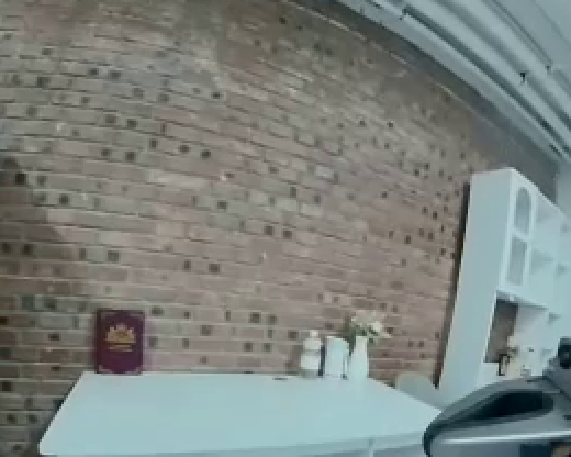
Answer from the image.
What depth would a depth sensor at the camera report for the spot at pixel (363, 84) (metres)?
1.68 m.
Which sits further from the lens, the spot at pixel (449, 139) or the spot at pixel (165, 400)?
The spot at pixel (449, 139).
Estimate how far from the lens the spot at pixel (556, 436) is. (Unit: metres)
0.13 m.
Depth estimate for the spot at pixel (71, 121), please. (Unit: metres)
1.11 m.
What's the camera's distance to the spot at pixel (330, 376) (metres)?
1.31 m.
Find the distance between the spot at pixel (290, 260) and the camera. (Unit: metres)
1.39 m.
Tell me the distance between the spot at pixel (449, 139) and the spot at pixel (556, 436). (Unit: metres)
2.06 m.
